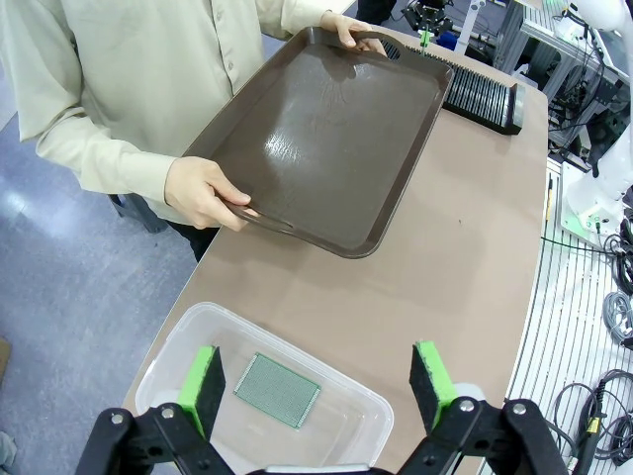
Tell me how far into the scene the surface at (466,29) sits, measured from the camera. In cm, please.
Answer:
146 cm
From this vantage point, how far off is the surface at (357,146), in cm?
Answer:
49 cm
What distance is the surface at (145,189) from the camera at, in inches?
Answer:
16 in
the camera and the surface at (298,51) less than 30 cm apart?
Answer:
no
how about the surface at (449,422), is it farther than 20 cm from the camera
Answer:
no
